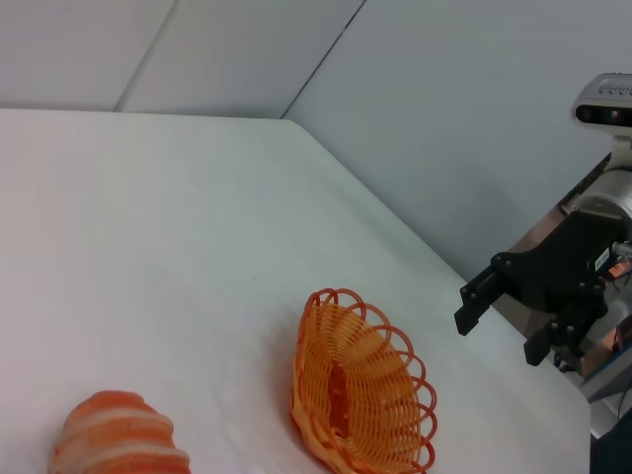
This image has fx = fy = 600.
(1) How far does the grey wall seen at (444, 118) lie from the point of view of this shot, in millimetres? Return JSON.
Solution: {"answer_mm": 824}
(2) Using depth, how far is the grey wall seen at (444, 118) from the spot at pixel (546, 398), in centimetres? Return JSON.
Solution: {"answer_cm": 38.1}
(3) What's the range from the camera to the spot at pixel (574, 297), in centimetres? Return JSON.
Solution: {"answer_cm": 45.0}
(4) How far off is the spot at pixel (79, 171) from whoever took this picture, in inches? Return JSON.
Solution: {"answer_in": 18.5}
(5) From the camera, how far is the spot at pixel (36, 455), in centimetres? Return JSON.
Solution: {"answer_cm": 28.1}
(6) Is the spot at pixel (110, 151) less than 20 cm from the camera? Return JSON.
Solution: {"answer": false}
